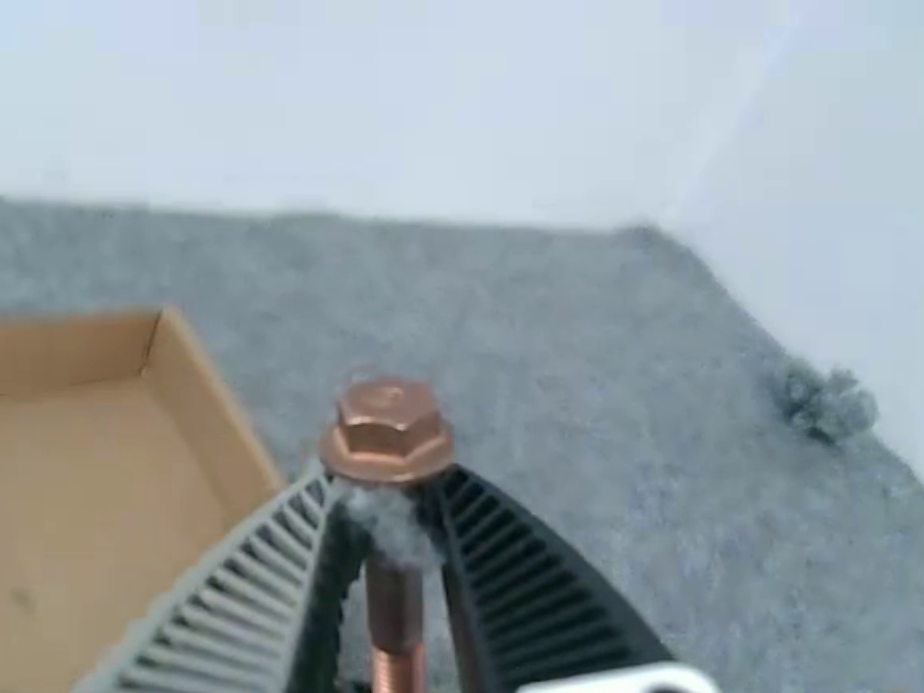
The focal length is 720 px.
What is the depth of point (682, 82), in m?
0.56
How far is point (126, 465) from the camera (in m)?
0.28
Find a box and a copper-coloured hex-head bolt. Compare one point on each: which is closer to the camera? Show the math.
Box: at (103, 457), depth ≈ 28.1 cm
Copper-coloured hex-head bolt: at (388, 438), depth ≈ 10.7 cm
Comparison: 10.7 < 28.1
Closer to the camera: copper-coloured hex-head bolt
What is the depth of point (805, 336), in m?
0.64
